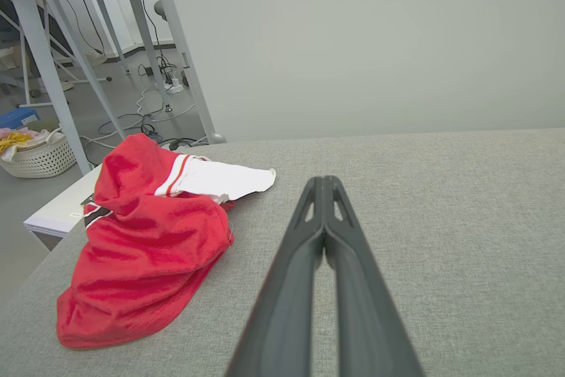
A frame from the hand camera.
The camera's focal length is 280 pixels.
| the garment at pixel (160, 237) len | 7.5 inches |
| the garment at pixel (160, 237) width, estimated | 4.3 inches |
| depth reading for the garment at pixel (160, 237) | 9.4 inches |
| distance from camera to the laundry basket | 40.8 inches |
